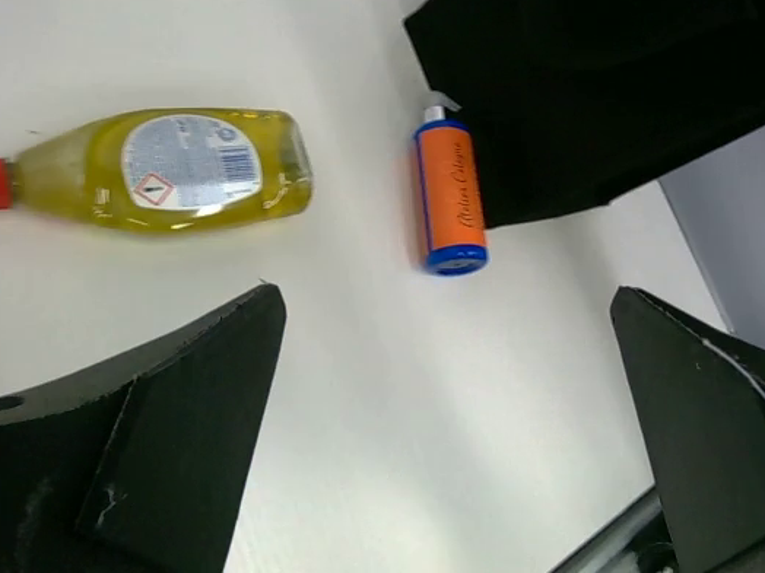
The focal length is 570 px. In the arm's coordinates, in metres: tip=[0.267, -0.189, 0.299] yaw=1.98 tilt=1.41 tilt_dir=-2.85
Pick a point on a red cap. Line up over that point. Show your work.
Red cap: at (0, 194)
Spot straight below the gripper: (194, 438)
Gap right in the picture ≈ -0.138 m
Gap up in the picture ≈ 0.116 m
Picture right, in the arm's axes = (cos(yaw), sin(yaw)) = (cos(1.98), sin(1.98)) = (-0.398, 0.917)
Picture up, in the arm's axes = (-sin(yaw), cos(yaw)) = (-0.917, -0.398)
Move = gap right × picture right + gap up × picture up = -0.138 × (-0.398, 0.917) + 0.116 × (-0.917, -0.398) = (-0.051, -0.173) m
Goal = tip + move = (0.267, -0.189) + (-0.051, -0.173) = (0.216, -0.362) m
Distance to move = √((-0.051)² + (-0.173)²) = 0.180 m
Already lined up (within 0.02 m)? 0.180 ≥ 0.02, so no
